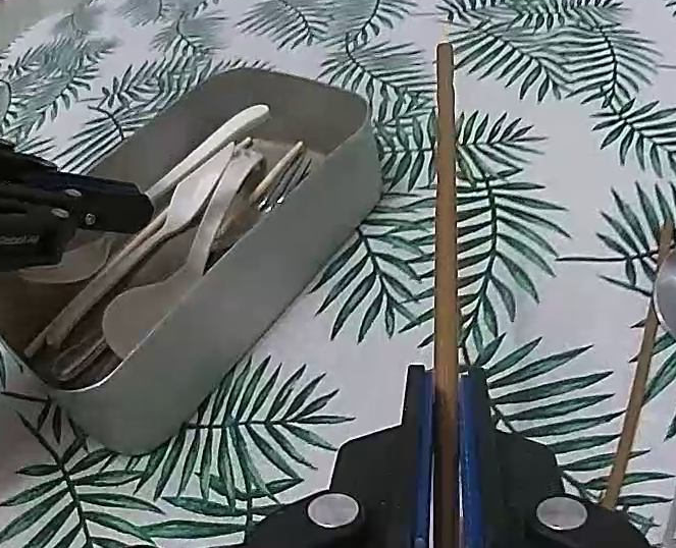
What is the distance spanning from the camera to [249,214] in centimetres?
34.1

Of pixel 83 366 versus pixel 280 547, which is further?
pixel 83 366

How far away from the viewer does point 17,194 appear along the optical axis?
20.6 cm

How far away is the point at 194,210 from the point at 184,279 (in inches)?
1.96

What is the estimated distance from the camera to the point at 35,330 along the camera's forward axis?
0.312m

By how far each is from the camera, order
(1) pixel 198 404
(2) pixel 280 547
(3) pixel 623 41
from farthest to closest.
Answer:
(3) pixel 623 41
(1) pixel 198 404
(2) pixel 280 547

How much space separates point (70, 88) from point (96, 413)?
391 millimetres

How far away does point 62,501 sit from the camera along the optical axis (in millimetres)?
252

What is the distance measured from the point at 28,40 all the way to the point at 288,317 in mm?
576

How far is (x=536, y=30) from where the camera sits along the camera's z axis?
1.451ft

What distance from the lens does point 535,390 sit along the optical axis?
24.7 centimetres

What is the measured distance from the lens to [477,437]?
9.9 centimetres

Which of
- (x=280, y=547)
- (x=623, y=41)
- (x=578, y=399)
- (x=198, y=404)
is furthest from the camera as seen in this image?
(x=623, y=41)

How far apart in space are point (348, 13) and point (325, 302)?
31.7 cm

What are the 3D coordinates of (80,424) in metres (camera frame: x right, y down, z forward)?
(-0.116, 0.066, 0.257)

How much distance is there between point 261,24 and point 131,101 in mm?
137

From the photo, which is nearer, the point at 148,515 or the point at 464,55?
the point at 148,515

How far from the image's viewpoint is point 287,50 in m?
0.484

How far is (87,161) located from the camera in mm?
430

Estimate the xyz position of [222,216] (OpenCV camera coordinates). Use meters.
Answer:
(-0.062, -0.030, 0.330)

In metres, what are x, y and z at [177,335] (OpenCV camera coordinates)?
(-0.065, 0.025, 0.248)

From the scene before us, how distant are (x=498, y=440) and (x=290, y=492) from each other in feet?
0.521
